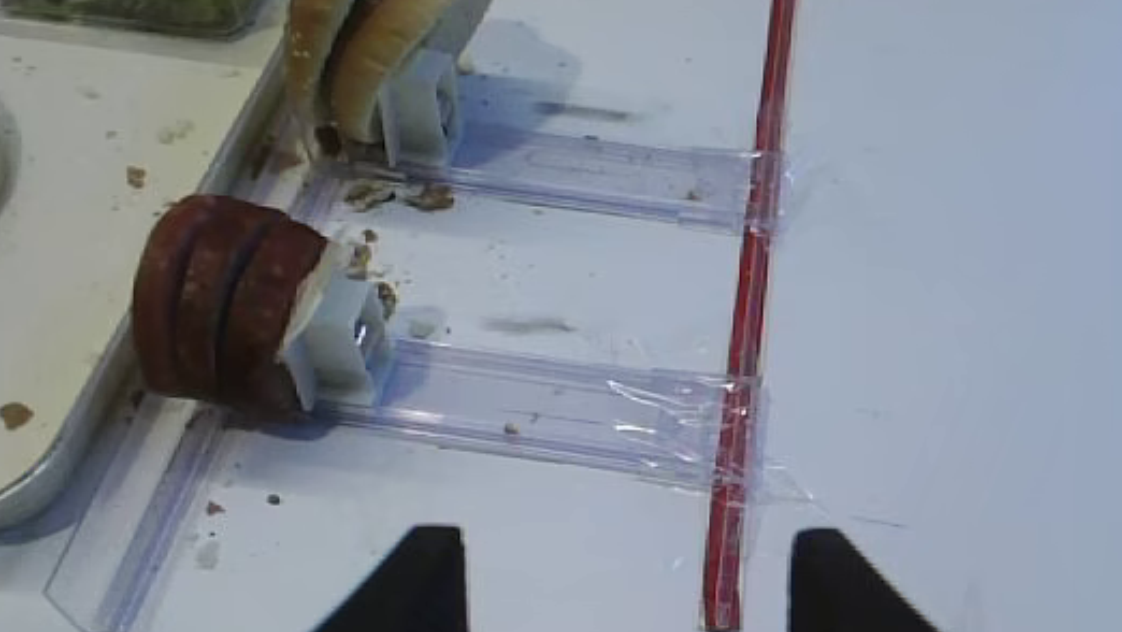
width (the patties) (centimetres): 4.7
